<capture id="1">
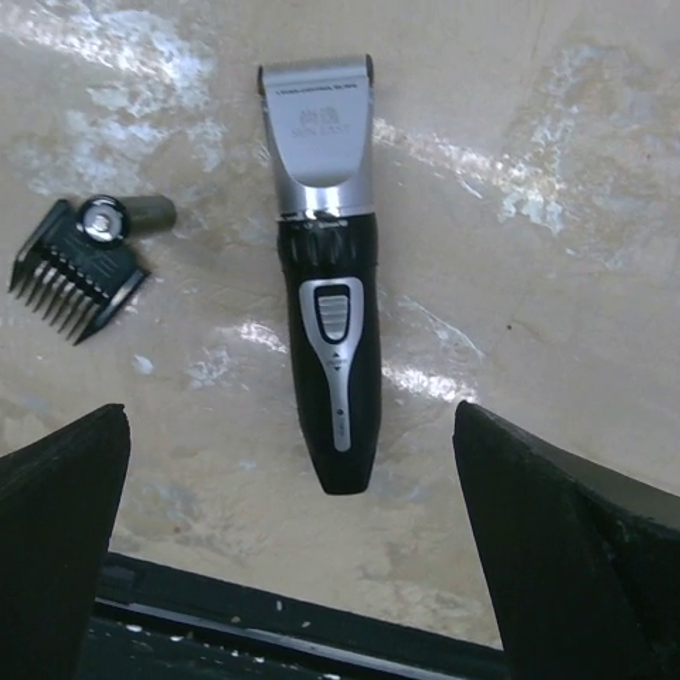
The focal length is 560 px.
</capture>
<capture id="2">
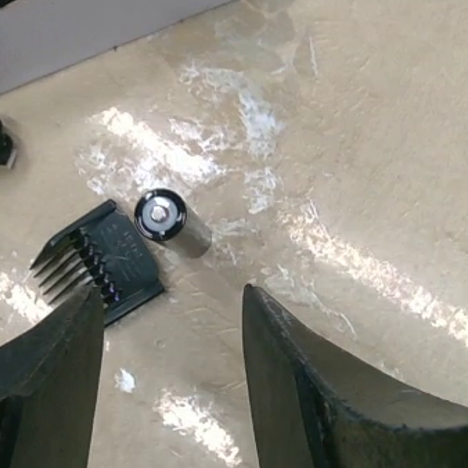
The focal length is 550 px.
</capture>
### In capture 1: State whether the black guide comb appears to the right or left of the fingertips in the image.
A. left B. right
A

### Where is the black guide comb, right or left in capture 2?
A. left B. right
A

